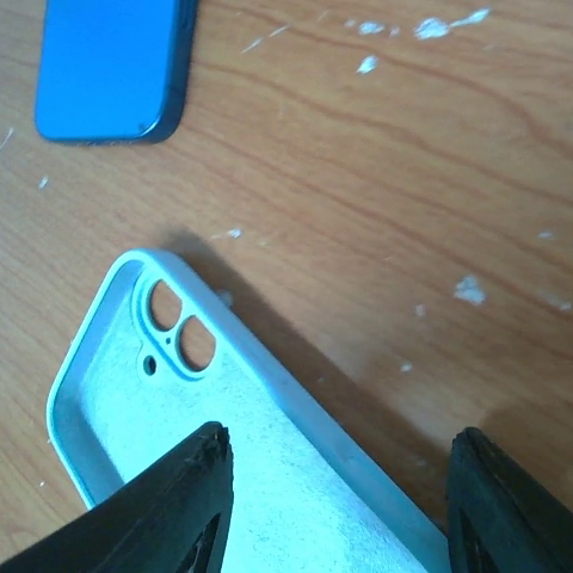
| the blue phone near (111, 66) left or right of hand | Left |
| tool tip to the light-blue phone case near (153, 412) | 71 mm |
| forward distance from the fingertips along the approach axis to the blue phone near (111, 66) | 93 mm |
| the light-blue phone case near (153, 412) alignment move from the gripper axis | Left by 57 mm, down by 25 mm |
